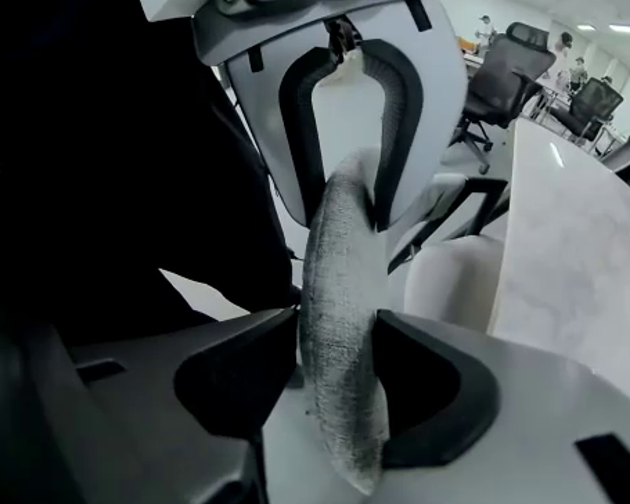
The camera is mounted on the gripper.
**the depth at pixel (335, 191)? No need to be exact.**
0.11 meters

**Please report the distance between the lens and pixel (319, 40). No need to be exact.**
0.06 meters

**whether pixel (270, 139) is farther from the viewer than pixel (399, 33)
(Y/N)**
Y

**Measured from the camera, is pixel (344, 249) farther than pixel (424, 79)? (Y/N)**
Y

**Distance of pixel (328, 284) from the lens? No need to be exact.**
0.09 meters

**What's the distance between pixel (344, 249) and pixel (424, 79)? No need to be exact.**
0.08 meters

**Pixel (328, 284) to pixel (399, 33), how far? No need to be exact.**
0.11 meters

